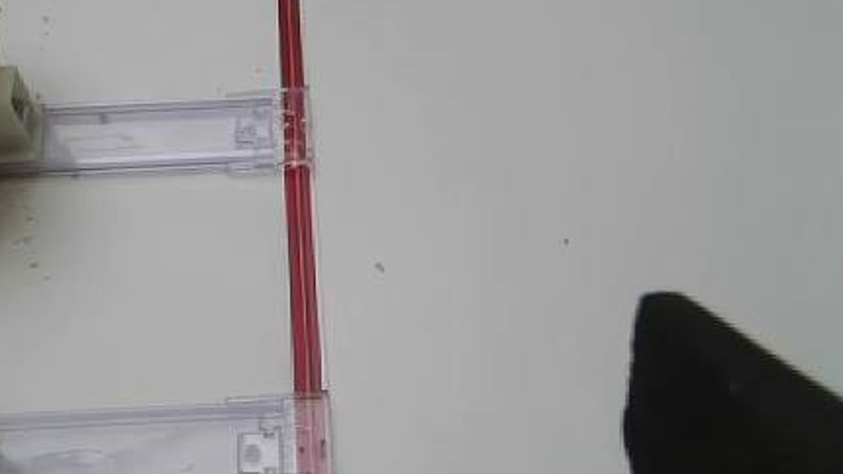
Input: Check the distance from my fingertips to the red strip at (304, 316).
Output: Approx. 0.245 m.
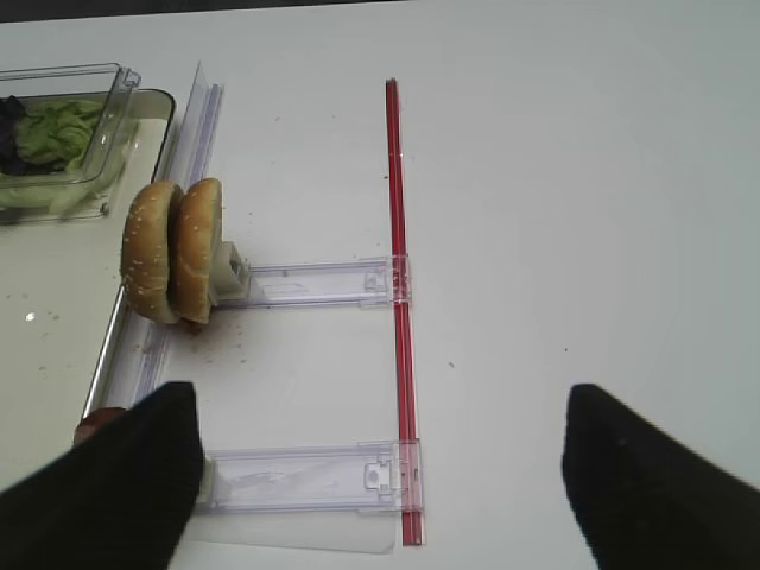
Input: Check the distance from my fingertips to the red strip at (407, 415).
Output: Approx. 0.239 m.
